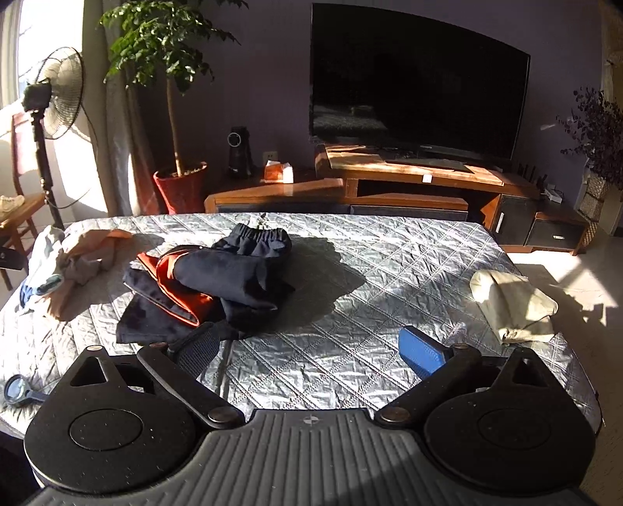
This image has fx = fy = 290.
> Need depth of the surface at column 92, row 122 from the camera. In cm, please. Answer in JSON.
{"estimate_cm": 92.0}
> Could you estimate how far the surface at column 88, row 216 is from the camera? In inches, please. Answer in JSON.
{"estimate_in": 45.9}
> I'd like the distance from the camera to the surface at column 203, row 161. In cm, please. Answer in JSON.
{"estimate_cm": 133.1}
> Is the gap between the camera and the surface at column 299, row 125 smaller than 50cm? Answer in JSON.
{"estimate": false}
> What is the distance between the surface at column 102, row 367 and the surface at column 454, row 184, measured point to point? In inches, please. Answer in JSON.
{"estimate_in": 51.7}
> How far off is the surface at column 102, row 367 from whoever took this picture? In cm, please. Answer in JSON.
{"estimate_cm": 6.5}
